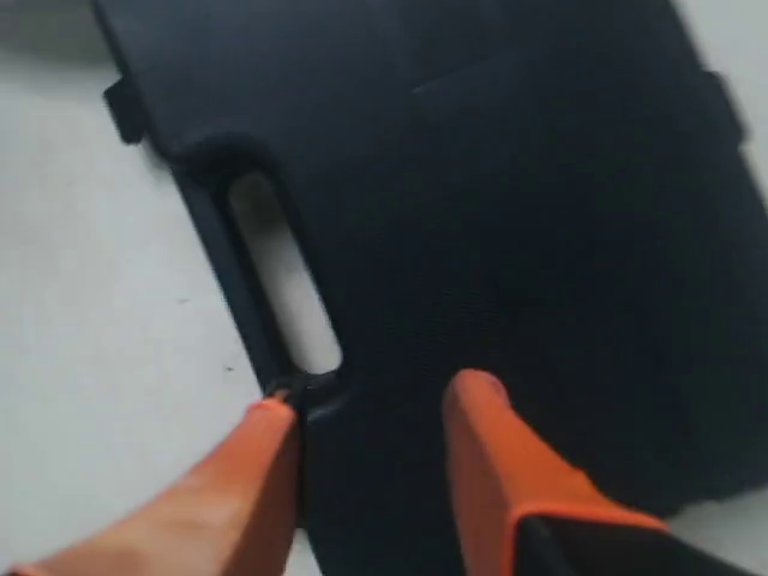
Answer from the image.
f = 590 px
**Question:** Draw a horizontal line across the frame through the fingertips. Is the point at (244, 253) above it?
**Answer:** Yes

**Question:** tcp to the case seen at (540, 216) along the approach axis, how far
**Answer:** ~0.105 metres

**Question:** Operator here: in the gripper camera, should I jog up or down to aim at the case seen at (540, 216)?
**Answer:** Up

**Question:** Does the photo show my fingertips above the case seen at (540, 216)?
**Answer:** No

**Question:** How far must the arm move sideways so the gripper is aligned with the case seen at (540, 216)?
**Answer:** Right 0.059 metres

